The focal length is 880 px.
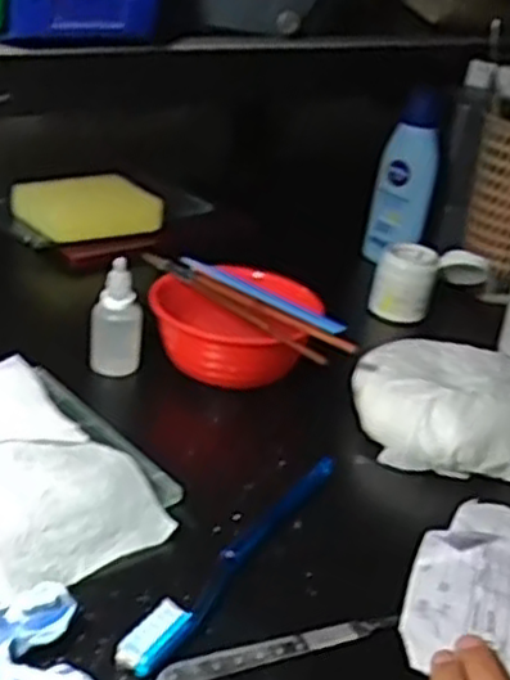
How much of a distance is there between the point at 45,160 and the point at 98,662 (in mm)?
539

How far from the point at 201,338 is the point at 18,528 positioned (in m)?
0.180

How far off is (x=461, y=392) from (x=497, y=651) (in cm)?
17.0

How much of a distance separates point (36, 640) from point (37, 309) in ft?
1.336

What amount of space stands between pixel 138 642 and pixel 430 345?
1.017 ft

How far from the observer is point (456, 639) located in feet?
1.296

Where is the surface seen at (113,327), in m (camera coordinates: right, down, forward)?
(-0.091, -0.008, 0.563)

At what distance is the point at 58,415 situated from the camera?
0.494m

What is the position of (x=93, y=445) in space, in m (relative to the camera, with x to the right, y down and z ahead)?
(-0.088, 0.057, 0.470)

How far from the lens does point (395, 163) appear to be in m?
0.763

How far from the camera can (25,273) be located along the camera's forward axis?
2.350ft

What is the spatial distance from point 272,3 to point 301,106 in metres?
0.128

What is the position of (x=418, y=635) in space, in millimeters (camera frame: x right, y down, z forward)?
(74, 134, 397)

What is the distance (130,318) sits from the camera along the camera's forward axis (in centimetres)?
56.2

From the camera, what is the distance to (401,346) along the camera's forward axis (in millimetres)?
581

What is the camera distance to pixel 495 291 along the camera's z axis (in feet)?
2.449

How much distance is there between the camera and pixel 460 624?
1.342 ft

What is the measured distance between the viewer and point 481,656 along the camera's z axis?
385 mm
